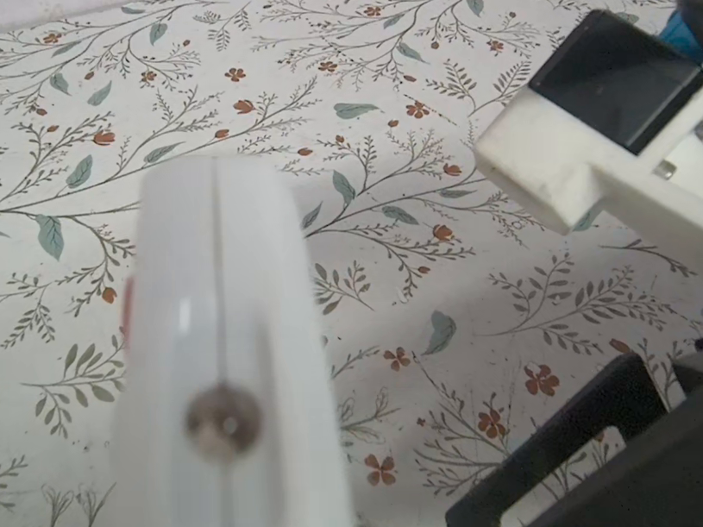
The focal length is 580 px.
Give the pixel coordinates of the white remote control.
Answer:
(224, 335)

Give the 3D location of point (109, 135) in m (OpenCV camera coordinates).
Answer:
(-0.178, -0.087, 0.390)

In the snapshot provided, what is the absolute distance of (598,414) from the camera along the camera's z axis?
7.90 inches

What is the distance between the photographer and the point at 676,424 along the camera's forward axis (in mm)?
115

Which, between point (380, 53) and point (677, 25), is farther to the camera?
point (380, 53)

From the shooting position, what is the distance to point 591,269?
362mm

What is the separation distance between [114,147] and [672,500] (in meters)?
0.366

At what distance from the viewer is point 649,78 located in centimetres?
15.0

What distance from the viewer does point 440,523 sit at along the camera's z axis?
0.887 feet

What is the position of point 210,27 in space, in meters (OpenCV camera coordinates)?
(-0.127, -0.196, 0.481)

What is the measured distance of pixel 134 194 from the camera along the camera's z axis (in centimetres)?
35.8

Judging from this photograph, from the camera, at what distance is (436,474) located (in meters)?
0.282

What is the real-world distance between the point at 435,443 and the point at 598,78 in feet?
0.604

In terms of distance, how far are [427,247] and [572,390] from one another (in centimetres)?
10.0

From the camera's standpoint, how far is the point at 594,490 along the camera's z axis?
0.120m

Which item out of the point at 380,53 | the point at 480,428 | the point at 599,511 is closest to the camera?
the point at 599,511

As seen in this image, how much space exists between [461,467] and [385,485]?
1.40 inches

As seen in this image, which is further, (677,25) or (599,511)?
(677,25)
